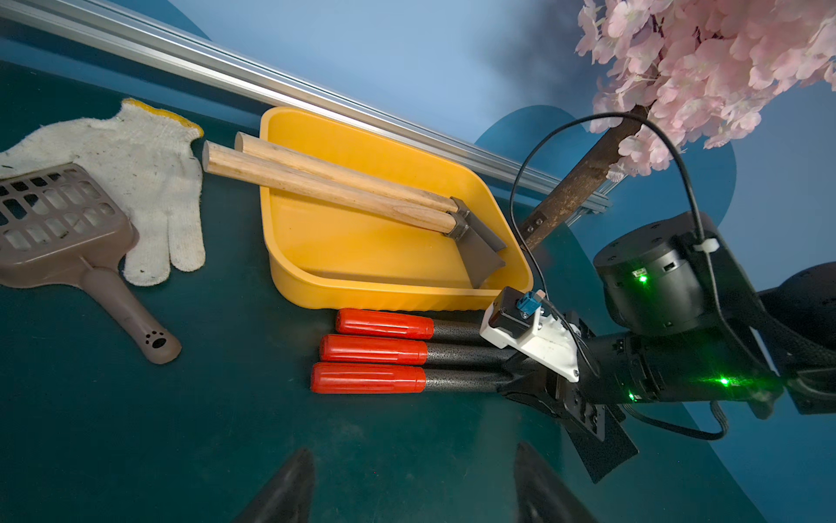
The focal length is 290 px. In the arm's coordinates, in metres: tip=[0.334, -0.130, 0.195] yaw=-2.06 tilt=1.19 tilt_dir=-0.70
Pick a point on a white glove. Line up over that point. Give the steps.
White glove: pixel (144, 172)
Going straight down, the gripper lands at: (300, 498)
Error right in the picture ≈ -0.206 m
Error up in the picture ≈ 0.236 m
Picture right, in the arm's axes = (cos(yaw), sin(yaw)) = (cos(-2.06), sin(-2.06)) = (-0.470, -0.883)
Picture up, in the arm's axes = (-sin(yaw), cos(yaw)) = (0.883, -0.470)
Move = error right × picture right + error up × picture up = -0.206 × (-0.470, -0.883) + 0.236 × (0.883, -0.470) = (0.305, 0.071) m
Target = tip + move = (0.334, -0.130) + (0.305, 0.071) = (0.639, -0.059) m
Distance to move = √(0.305² + 0.071²) = 0.313 m
Lined up before the move (within 0.02 m)? 0.313 ≥ 0.02, so no
